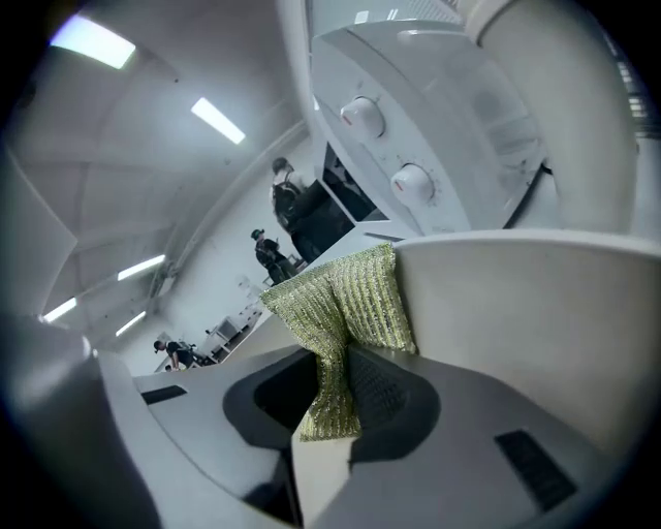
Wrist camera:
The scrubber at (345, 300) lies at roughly 4.1 inches from the camera.
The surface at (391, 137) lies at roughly 4.2 inches from the camera.
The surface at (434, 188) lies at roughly 4.5 inches from the camera.
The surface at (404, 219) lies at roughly 7.8 inches from the camera.
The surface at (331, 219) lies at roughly 44.4 inches from the camera.
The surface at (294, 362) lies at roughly 3.0 inches from the camera.
